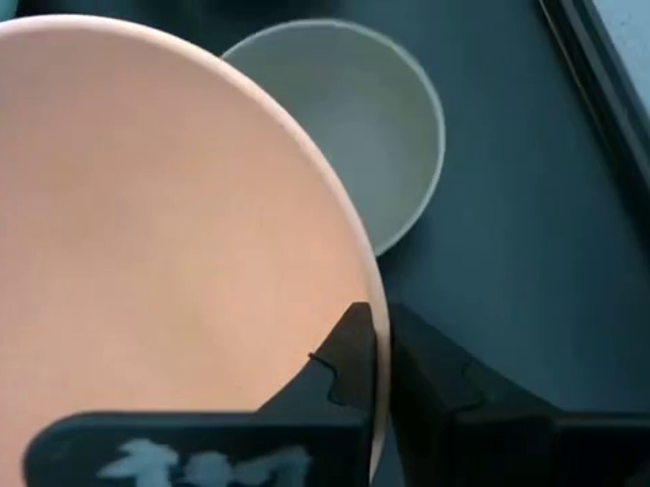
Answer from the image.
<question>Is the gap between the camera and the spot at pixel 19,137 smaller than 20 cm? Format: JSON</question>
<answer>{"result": true}</answer>
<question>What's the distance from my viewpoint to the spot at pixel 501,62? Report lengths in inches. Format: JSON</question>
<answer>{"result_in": 12.6}</answer>
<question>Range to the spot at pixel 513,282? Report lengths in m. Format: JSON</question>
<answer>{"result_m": 0.287}</answer>
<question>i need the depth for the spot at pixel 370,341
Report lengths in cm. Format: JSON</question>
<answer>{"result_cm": 8.1}</answer>
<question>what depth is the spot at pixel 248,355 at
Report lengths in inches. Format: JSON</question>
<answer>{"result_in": 5.2}</answer>
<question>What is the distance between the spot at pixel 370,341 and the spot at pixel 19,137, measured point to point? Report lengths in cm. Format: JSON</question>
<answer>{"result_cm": 11.3}</answer>
